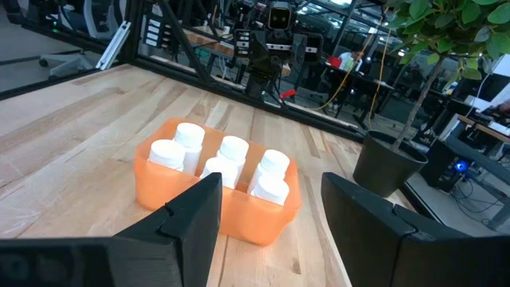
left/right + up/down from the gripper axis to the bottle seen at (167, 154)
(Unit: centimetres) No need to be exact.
Left: 10 centimetres; down: 5 centimetres
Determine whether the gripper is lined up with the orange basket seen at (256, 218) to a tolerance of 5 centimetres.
No
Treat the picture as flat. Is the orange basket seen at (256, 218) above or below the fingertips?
Below
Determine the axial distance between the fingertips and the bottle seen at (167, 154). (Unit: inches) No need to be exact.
About 6 inches
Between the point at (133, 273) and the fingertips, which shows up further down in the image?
The point at (133, 273)
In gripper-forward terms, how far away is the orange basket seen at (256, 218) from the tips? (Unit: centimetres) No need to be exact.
About 13 centimetres
